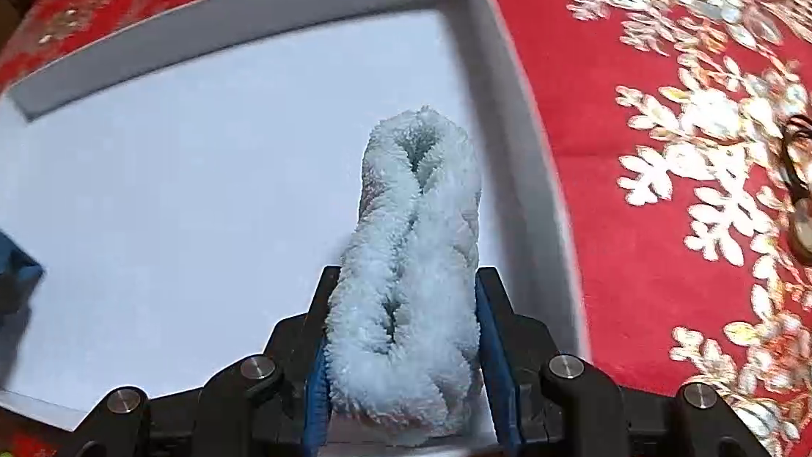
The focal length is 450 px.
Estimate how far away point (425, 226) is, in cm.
10.8
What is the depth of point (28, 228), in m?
0.199
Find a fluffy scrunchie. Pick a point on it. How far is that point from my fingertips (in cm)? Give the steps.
Where the fingertips would meet: pixel (402, 291), depth ≈ 12.9 cm
Fluffy scrunchie: pixel (403, 329), depth ≈ 9.0 cm
Forward = object depth − fingertip depth = 9.0 − 12.9 = -3.9 cm
Right of the fingertips ≈ 0.0 cm
Down from the fingertips ≈ -0.2 cm
Distance = √(forward² + right² + down²) = √((-3.9)² + 0.0² + (-0.2)²) = 3.9 cm
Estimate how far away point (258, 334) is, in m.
0.145
